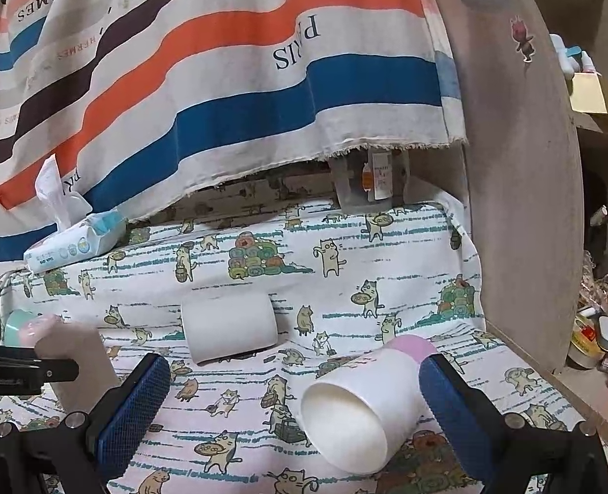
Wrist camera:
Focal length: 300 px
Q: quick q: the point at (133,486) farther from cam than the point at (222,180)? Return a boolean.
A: False
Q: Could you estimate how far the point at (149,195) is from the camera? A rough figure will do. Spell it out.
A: Four hundred fifty-nine millimetres
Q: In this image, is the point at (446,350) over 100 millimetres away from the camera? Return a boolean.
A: True
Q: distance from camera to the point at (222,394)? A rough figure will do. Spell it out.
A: Two hundred eighty-five millimetres
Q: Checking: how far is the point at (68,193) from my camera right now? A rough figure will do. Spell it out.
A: Four hundred sixteen millimetres
